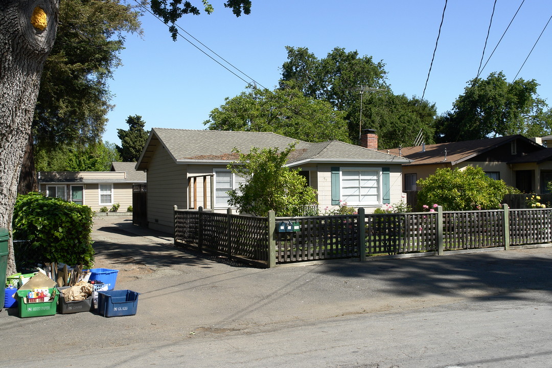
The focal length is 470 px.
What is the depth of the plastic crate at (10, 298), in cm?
768.8
